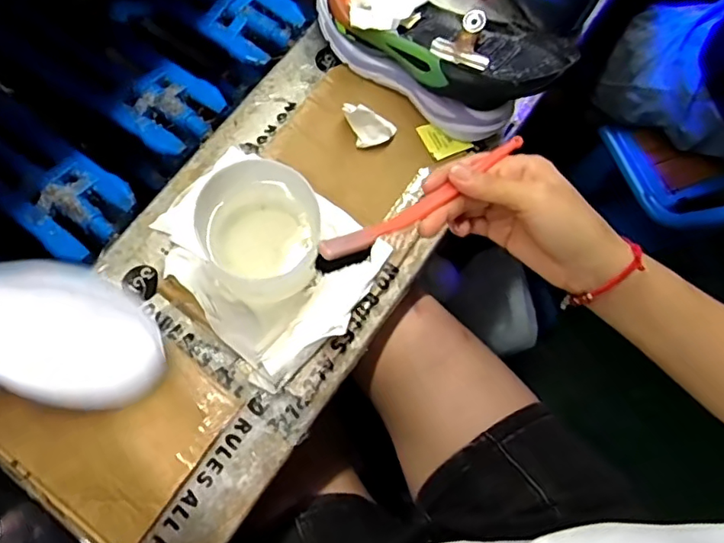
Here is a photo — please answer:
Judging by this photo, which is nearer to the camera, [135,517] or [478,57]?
[135,517]

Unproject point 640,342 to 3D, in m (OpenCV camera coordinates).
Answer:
(0.187, 0.046, 0.392)

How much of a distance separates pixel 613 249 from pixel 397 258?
18.8 centimetres

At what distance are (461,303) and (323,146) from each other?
0.597 m

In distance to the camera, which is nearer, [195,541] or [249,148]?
[195,541]

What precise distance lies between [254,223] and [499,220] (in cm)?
20.2

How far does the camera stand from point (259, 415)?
1.508 feet

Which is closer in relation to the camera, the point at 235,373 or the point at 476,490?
the point at 235,373

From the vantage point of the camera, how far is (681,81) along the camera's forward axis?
2.408 ft

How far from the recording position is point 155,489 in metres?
0.436

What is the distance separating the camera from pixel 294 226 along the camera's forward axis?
1.575ft

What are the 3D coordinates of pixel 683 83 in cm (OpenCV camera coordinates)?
(41.4, -24.6, 73.5)

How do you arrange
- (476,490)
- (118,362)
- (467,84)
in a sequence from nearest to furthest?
(118,362)
(467,84)
(476,490)

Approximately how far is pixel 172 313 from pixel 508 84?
1.125 ft

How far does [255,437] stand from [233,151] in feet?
0.855

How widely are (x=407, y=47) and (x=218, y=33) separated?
24.0 cm

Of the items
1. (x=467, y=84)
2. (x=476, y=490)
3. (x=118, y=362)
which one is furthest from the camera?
(x=476, y=490)

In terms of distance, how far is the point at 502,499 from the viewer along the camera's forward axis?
506 millimetres

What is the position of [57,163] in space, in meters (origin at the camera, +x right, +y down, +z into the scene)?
(-0.315, -0.112, 0.547)

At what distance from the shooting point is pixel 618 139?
2.672 feet

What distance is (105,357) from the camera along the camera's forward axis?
41.6 centimetres

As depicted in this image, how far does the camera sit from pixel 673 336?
37.6 centimetres

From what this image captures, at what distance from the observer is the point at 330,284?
0.471 meters
